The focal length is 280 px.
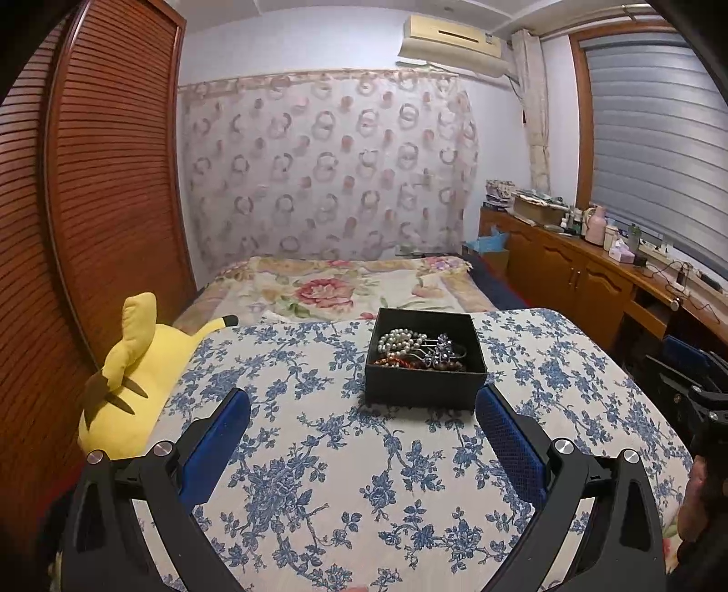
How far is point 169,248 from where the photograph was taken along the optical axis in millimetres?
968

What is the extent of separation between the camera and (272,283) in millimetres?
1251

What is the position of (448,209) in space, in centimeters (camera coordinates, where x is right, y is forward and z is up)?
(69.2, 210.3, 81.9)

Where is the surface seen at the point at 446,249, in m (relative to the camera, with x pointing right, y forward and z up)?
(0.701, 2.275, 0.512)

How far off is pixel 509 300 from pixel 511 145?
1718 mm

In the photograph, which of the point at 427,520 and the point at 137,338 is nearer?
the point at 427,520

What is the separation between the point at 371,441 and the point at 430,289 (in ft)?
3.399

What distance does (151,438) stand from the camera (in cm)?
23.0

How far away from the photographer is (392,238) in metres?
2.194

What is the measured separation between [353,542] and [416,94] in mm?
2391

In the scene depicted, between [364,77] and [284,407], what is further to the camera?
[364,77]

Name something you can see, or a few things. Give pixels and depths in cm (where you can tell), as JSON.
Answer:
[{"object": "dark crystal hair clip", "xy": [443, 348], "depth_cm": 34.4}, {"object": "white pearl strand", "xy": [398, 339]}, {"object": "flowered cover", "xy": [346, 287], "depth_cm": 124.7}, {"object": "black open box", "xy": [426, 384], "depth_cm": 28.0}, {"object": "yellow plush toy", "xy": [131, 378], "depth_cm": 41.5}, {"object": "blue-flowered tablecloth", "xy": [318, 478], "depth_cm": 22.0}]

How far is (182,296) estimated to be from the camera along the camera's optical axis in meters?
1.092

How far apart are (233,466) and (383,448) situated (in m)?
0.152

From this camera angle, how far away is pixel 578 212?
1.430 m

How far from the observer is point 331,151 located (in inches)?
71.37

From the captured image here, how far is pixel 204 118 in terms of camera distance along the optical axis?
4.894 ft

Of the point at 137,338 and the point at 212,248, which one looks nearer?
the point at 137,338
